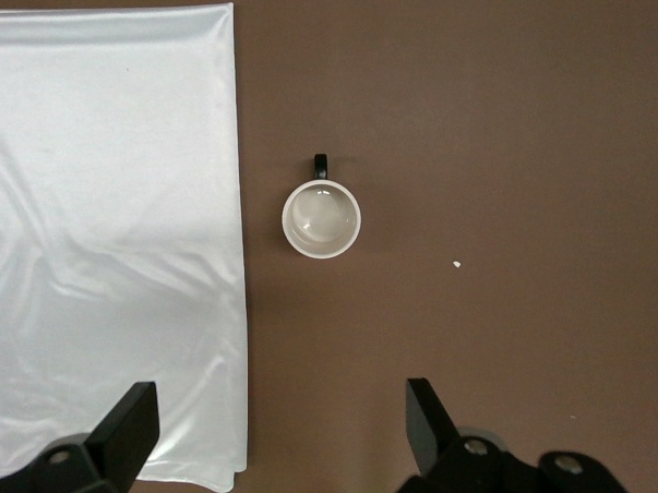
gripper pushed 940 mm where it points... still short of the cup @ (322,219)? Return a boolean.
False
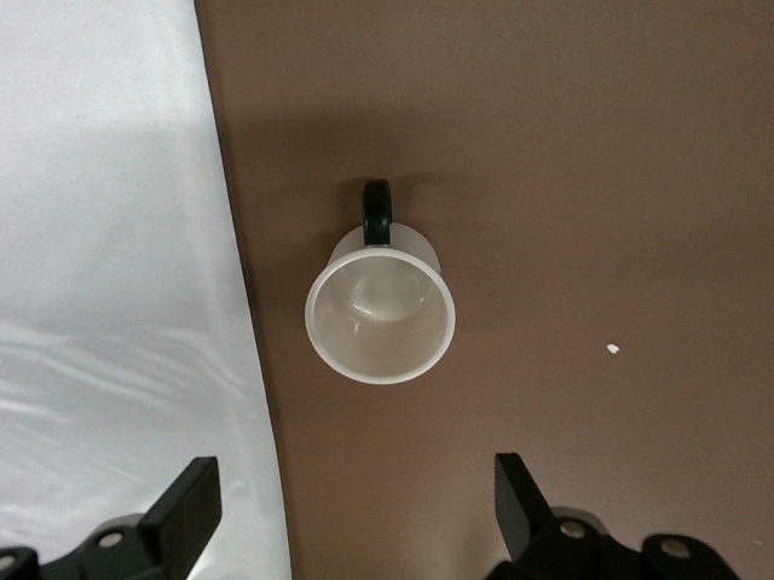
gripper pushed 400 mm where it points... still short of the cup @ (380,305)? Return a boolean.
False
